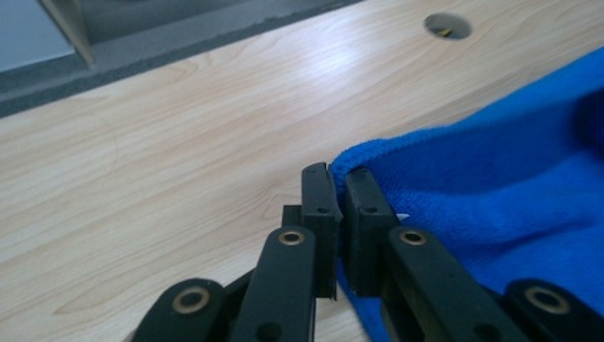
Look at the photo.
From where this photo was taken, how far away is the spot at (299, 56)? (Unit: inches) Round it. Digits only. 12
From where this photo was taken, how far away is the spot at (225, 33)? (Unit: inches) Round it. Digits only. 51
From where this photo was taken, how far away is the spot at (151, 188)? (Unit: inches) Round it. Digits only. 9
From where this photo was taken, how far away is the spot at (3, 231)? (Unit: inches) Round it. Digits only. 8
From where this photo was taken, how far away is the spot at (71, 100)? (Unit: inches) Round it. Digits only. 10
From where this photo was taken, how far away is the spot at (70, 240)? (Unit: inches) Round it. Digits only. 8
